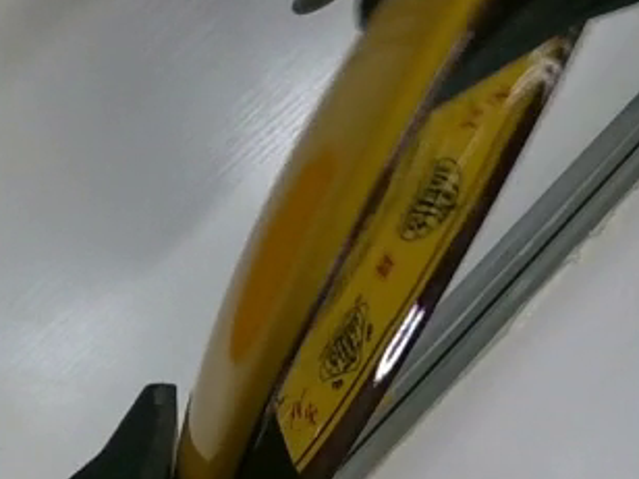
What's the camera depth reading for point (266, 405)? Round it.
0.10 meters
Report the depth difference of point (23, 117) with respect to point (401, 81). Round it.
0.23 meters
camera to point (104, 245) distance pls
Round it.
0.36 meters
Compute the depth of point (449, 430) in camera coordinates. Round it.
0.49 meters
Judging from the image, how far is point (401, 81) from point (23, 117)? Round it.
0.26 meters
Guess how far point (507, 413) is from the lens. Round it.
0.51 meters
